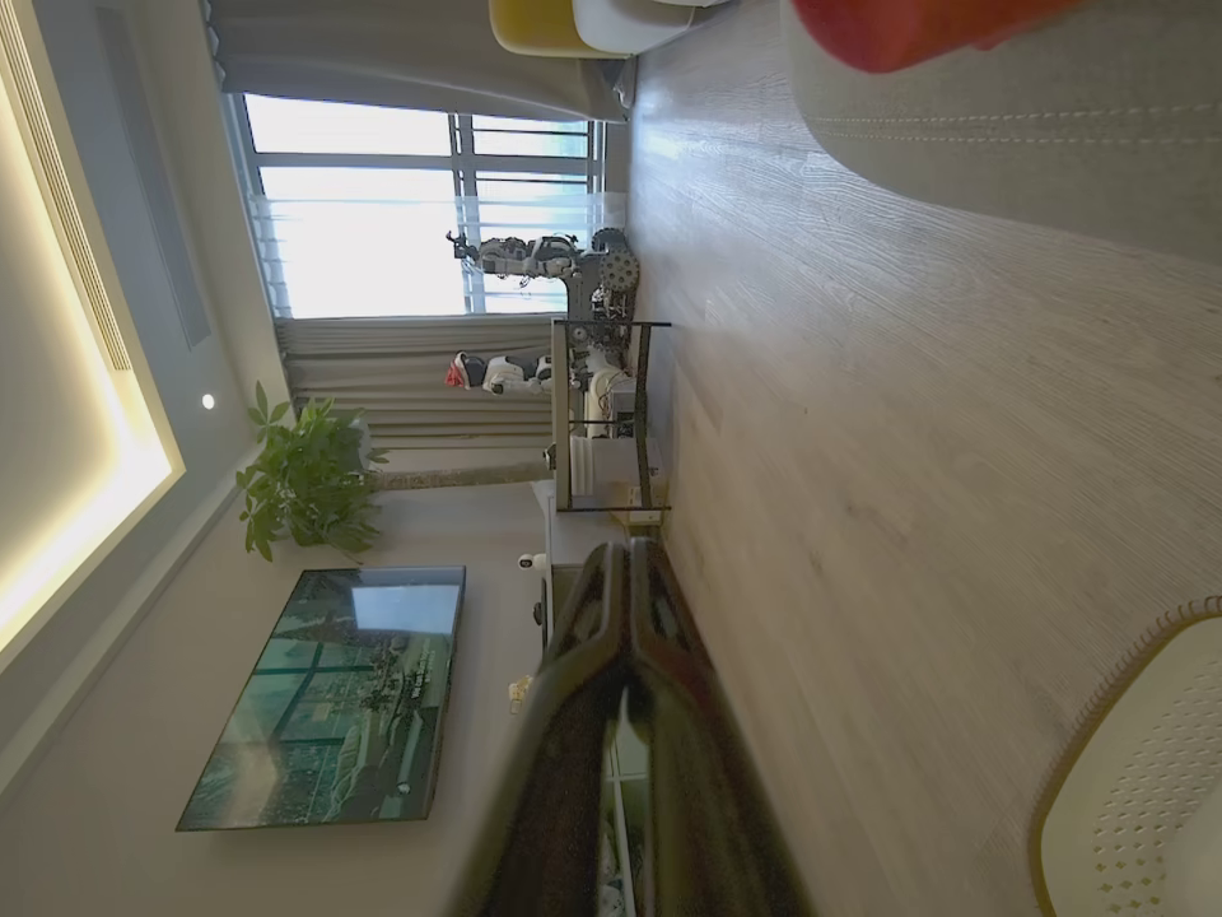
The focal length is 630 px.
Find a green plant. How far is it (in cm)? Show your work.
Pixel: (309, 479)
Edge pixels: (304, 546), (317, 400)
Apparent size = √((317 - 304)² + (546 - 400)²) = 147 px
Real size ≈ 77.2 cm
Depth = focal length × real size / apparent size = 630 × 77.2 / 147 = 330.9 cm
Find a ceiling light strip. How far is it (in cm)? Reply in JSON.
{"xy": [78, 240], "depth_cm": 277.2}
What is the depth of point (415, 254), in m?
3.69
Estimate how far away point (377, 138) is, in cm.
347.9
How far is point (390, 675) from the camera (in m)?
2.43
